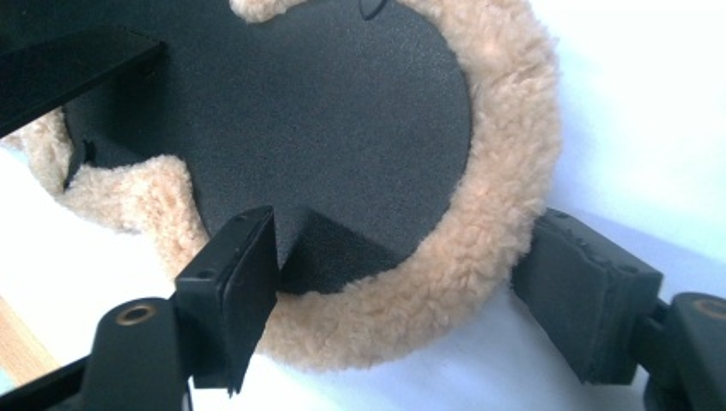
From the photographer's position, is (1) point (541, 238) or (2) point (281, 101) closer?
(1) point (541, 238)

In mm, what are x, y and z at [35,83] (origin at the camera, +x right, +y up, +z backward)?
(-85, 32, -96)

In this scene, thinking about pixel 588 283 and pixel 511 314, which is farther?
pixel 511 314

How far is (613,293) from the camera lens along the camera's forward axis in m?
0.06

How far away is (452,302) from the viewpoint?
0.09 m

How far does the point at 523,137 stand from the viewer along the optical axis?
8.1 centimetres

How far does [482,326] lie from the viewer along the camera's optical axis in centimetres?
10.9

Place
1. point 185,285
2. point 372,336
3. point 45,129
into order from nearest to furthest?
point 185,285
point 372,336
point 45,129

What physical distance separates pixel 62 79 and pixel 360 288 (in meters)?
0.10

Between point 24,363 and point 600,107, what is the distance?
0.26 m

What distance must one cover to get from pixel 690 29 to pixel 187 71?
14.8 centimetres

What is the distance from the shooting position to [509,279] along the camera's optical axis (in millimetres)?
100

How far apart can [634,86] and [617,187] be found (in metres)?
0.03

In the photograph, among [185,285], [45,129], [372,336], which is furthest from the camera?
[45,129]

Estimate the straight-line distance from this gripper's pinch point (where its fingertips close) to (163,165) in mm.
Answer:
75

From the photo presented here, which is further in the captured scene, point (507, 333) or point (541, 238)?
point (507, 333)

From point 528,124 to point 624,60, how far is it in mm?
55

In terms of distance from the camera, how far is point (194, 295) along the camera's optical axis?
0.07m

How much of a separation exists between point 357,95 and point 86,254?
15.8cm

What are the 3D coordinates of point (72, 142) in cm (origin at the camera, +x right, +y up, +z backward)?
(-10.7, 2.3, -13.7)

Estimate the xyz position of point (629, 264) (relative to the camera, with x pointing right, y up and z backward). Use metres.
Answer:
(0.047, -0.011, -0.065)

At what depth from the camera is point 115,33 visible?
12.9 centimetres

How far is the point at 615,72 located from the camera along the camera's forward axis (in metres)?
0.11

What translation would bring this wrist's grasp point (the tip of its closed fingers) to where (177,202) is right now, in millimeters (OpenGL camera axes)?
(-65, 7, -1)

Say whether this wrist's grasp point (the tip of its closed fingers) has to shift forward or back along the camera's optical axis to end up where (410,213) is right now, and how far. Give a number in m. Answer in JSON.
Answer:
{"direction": "back", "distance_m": 0.022}

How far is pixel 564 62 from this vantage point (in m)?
0.11

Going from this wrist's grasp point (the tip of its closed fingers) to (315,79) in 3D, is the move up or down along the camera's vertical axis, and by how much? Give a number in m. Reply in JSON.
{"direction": "up", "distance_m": 0.039}
